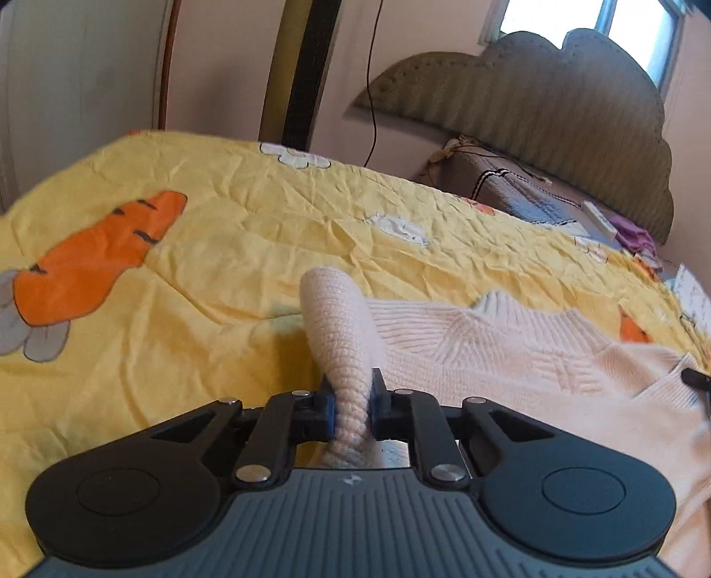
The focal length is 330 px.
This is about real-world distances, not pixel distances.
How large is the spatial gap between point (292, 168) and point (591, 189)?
59.04 inches

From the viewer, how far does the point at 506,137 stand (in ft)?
3.603

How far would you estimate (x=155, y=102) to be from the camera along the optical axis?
3.009ft

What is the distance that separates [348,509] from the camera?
5.1 cm

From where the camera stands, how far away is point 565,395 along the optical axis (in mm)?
213

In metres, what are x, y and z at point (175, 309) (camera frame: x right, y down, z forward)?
(-0.108, 0.007, 0.187)

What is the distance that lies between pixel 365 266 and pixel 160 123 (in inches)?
47.72

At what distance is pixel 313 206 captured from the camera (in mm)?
331

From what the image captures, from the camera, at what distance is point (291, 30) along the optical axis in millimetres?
536

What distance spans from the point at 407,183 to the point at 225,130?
92.7 centimetres

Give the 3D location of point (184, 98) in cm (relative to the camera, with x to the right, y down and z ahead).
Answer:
(-61.3, -73.3, 96.2)

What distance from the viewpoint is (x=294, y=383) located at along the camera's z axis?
174 millimetres

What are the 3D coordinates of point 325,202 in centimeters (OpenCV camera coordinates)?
(-2.6, -10.1, 34.5)

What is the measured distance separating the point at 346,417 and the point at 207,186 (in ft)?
0.973

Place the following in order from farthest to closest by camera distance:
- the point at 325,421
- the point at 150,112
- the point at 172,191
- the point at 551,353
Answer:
1. the point at 150,112
2. the point at 172,191
3. the point at 551,353
4. the point at 325,421

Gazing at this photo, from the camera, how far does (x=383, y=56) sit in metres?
0.923

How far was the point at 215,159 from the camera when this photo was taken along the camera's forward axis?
0.369 metres

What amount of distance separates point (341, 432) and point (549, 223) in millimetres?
766

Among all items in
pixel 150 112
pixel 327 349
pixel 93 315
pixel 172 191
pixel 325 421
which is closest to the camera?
pixel 325 421

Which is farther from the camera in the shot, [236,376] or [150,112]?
[150,112]

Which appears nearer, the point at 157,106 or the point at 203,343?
the point at 203,343

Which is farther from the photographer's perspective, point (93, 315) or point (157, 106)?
point (157, 106)

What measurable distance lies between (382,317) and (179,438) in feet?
0.556
